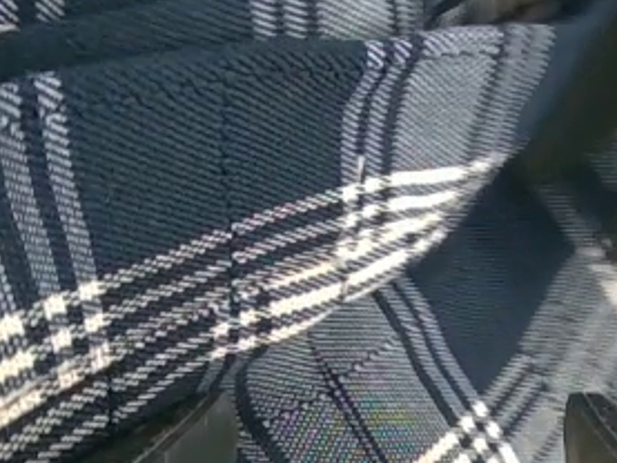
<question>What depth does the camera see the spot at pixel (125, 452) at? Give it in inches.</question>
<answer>4.5</answer>
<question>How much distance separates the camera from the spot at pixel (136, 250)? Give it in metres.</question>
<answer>0.120</answer>
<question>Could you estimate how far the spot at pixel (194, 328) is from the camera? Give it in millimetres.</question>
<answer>130</answer>
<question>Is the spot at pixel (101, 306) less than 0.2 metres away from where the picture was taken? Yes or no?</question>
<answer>yes</answer>
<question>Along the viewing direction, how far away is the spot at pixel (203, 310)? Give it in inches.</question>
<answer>5.1</answer>
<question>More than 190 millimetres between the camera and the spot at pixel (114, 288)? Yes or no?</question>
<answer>no</answer>
